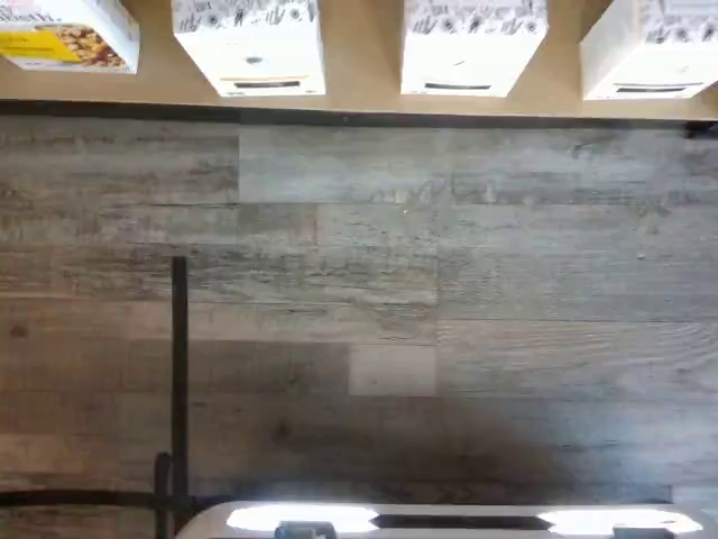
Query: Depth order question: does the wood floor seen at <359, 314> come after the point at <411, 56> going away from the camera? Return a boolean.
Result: true
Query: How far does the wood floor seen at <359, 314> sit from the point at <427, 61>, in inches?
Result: about 12.5 inches
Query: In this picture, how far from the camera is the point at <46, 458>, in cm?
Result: about 83.5 centimetres
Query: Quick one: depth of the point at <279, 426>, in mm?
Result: about 831 millimetres
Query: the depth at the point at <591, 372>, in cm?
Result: about 82.8 centimetres
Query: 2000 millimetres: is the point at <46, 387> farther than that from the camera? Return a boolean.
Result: false
